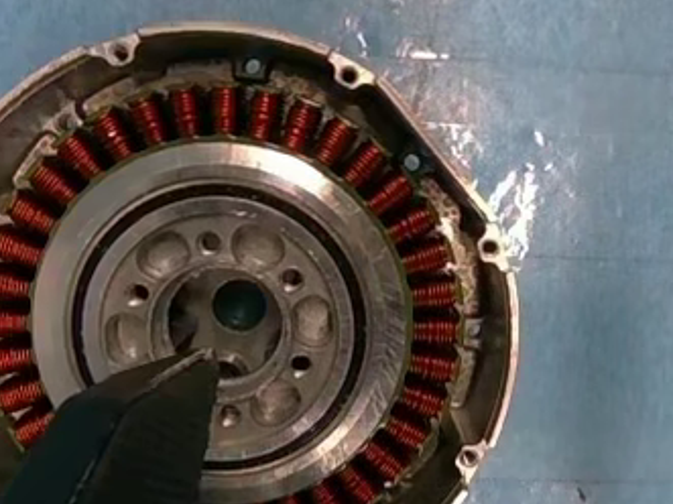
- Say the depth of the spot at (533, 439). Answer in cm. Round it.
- About 17 centimetres
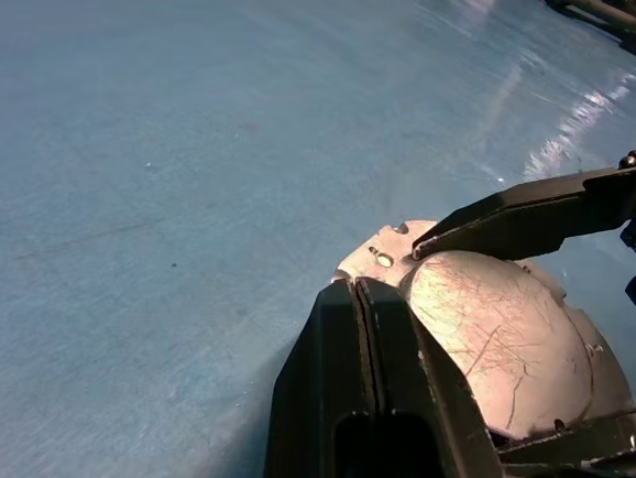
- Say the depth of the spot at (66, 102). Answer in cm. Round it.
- About 19 centimetres
